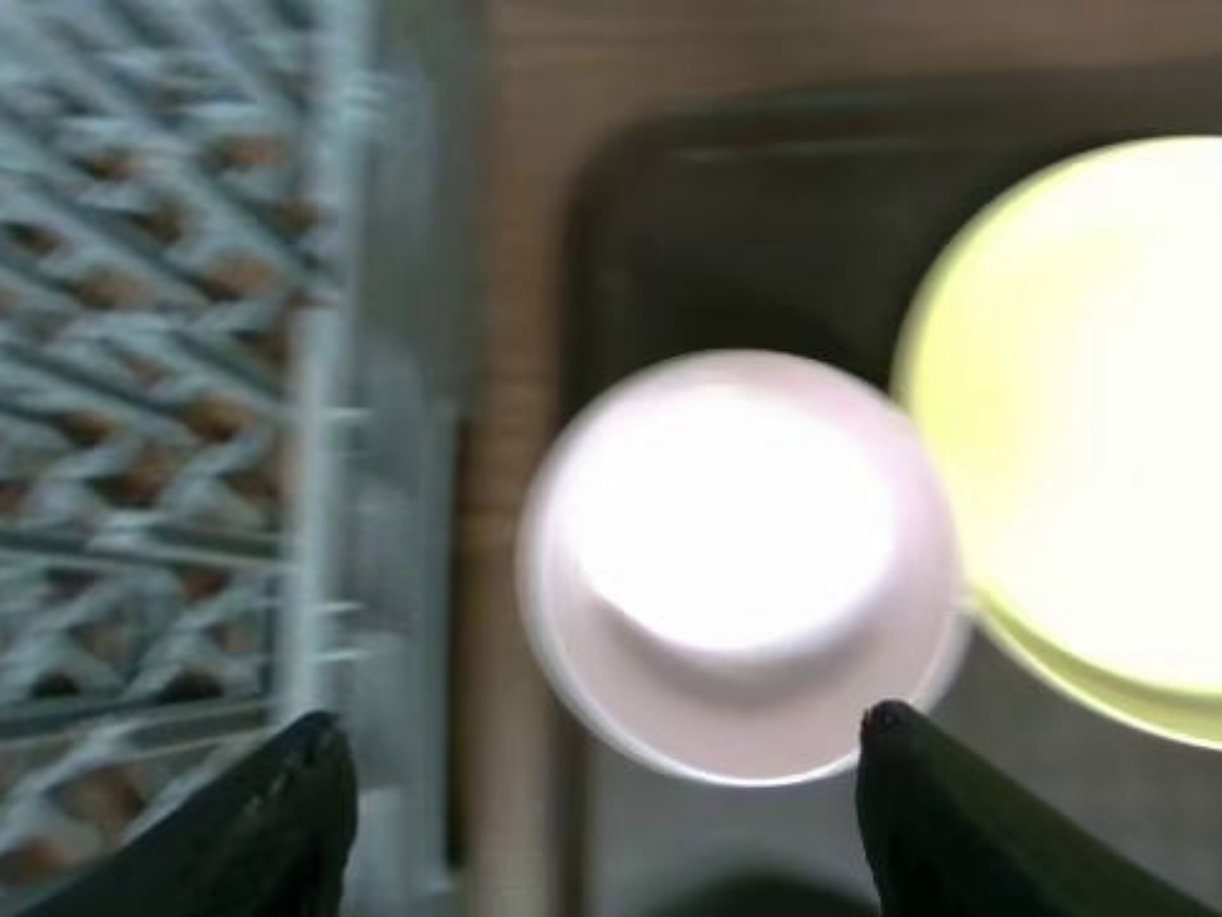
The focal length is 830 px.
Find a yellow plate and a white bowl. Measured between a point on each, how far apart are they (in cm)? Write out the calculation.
Yellow plate: at (1146, 378), depth ≈ 26.4 cm
White bowl: at (739, 559), depth ≈ 25.8 cm
Gap across the image ≈ 14.5 cm
Depth gap = 26.4 − 25.8 = 0.6 cm
Total distance = √(gap across the image² + depth gap²) = √(14.5² + 0.6²) = 14.5 cm
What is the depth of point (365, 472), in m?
0.22
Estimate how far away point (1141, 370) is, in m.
0.26
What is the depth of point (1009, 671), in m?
0.26
